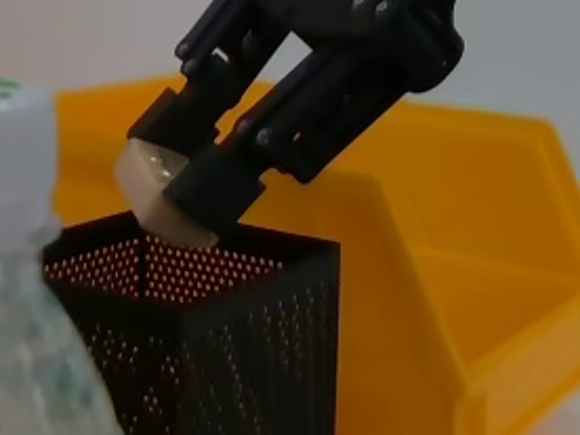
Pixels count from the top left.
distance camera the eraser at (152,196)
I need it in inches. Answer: 14
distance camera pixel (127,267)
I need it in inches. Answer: 15
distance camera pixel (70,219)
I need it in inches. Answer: 18
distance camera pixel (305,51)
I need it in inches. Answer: 33
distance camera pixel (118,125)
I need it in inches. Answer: 21
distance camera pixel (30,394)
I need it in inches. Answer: 7
